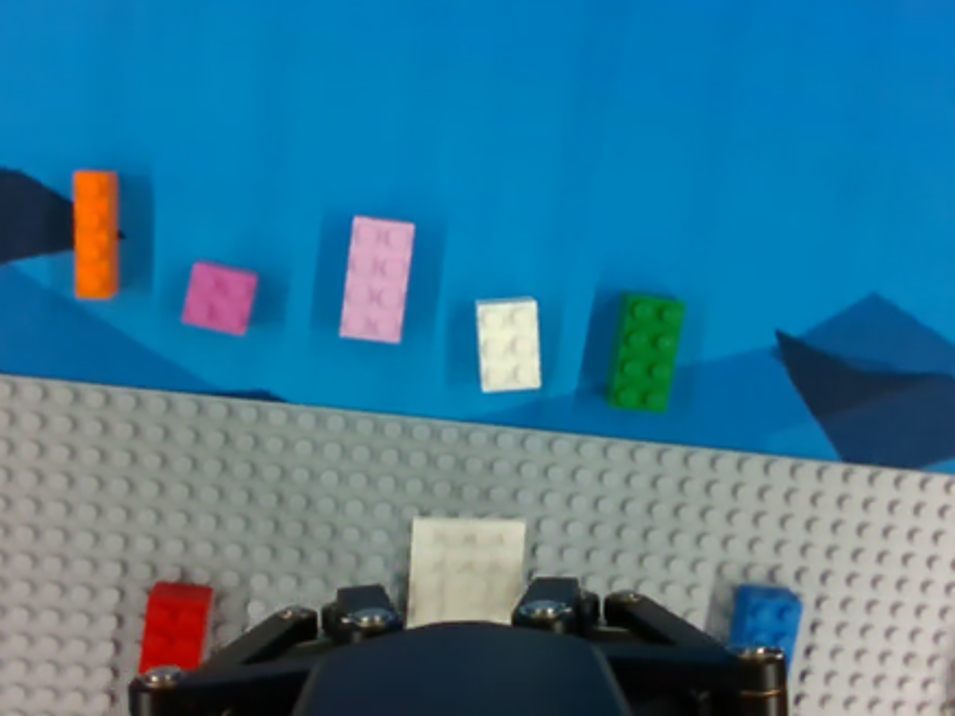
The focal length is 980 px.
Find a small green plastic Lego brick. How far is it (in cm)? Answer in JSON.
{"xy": [649, 327], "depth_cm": 26.6}
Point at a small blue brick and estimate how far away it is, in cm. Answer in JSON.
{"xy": [766, 621], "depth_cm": 28.3}
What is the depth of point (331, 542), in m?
0.278
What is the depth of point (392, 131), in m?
0.260
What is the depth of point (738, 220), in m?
0.272
